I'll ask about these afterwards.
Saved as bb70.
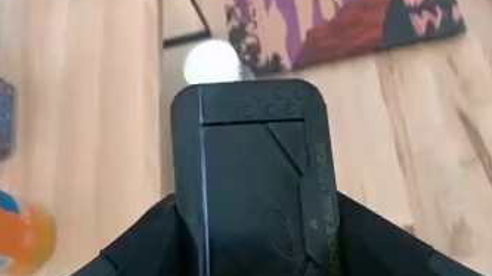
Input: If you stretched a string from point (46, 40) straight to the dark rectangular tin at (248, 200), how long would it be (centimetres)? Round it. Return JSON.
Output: {"value_cm": 33}
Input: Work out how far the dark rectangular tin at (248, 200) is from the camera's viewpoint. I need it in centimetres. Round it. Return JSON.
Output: {"value_cm": 9}
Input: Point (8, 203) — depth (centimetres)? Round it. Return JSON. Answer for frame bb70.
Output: {"value_cm": 26}
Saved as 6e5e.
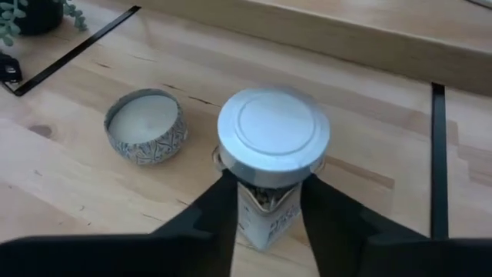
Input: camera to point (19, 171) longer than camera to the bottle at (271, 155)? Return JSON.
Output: {"value": true}
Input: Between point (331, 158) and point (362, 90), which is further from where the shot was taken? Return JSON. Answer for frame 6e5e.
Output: {"value": "point (362, 90)"}
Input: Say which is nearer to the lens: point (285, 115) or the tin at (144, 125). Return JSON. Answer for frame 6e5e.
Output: {"value": "point (285, 115)"}
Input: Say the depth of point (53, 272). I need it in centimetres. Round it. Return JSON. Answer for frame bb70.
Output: {"value_cm": 29}
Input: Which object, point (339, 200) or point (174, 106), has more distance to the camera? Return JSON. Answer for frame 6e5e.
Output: {"value": "point (174, 106)"}
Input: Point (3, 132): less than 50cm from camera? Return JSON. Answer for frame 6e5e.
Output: {"value": true}
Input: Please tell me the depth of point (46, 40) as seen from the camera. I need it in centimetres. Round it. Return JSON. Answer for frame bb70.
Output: {"value_cm": 36}
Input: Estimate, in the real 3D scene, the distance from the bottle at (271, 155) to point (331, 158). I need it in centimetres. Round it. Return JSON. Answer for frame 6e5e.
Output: {"value_cm": 14}
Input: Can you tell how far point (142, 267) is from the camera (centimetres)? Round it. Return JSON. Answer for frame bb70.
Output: {"value_cm": 7}
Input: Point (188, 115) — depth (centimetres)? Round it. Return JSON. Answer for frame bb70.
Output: {"value_cm": 9}
